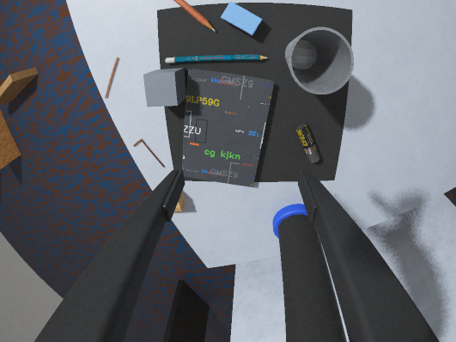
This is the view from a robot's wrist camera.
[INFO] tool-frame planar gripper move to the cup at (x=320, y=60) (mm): 105 right and 57 up
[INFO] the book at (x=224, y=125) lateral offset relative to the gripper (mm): 30 left
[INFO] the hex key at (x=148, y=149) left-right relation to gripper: left
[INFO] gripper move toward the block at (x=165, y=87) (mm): 105 left, 23 up and 179 forward
